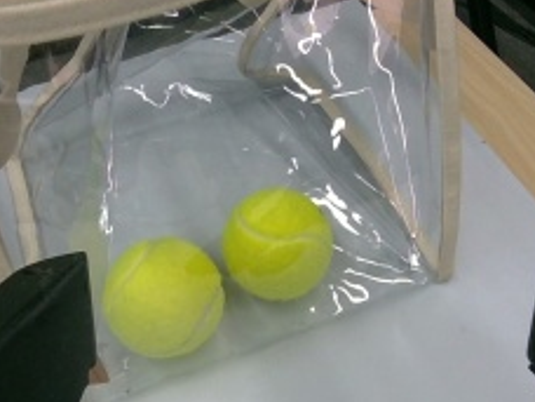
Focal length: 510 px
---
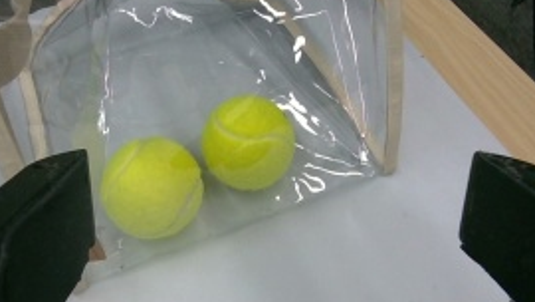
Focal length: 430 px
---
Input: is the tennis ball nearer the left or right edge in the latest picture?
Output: left
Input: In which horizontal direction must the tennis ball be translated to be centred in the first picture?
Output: right
